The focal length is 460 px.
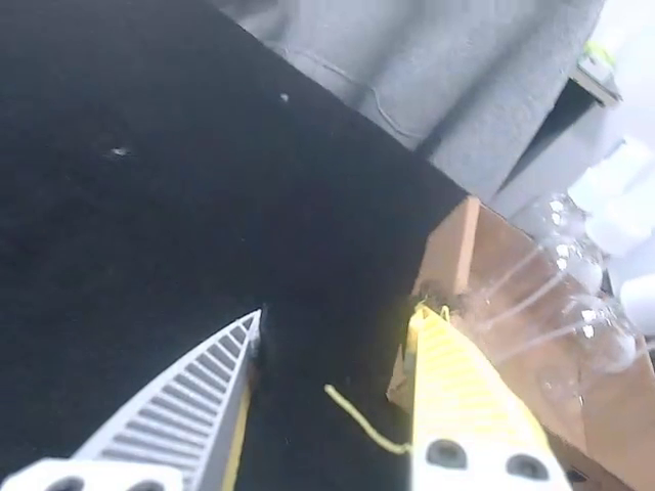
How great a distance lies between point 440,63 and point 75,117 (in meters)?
0.443

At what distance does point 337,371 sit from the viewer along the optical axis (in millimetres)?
239

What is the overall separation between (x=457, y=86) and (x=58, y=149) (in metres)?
0.479

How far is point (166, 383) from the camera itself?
0.095 meters

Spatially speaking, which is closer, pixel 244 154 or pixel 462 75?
pixel 244 154

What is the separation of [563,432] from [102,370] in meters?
0.270

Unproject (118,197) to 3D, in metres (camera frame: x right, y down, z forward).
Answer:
(-0.103, -0.022, 0.243)

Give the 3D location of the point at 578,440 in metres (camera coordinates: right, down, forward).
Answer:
(0.164, 0.126, 0.292)

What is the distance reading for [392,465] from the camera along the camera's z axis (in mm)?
222

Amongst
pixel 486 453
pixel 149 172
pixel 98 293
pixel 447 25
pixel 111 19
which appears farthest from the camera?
pixel 447 25

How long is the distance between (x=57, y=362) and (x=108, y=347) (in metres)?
0.019

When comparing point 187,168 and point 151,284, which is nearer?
point 151,284

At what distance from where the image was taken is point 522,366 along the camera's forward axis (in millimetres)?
313

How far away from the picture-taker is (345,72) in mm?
612

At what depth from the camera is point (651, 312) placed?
186 millimetres

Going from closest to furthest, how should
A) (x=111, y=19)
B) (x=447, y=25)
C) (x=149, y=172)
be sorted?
(x=149, y=172) < (x=111, y=19) < (x=447, y=25)

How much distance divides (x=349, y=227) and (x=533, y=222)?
0.373 ft

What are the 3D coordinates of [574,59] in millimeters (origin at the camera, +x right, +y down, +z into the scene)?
(290, -202, 524)

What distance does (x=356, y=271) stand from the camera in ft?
0.958

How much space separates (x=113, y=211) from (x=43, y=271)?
47 mm

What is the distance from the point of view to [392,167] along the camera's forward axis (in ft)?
1.294

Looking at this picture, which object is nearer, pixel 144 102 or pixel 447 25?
pixel 144 102

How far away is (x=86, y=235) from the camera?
0.221 meters
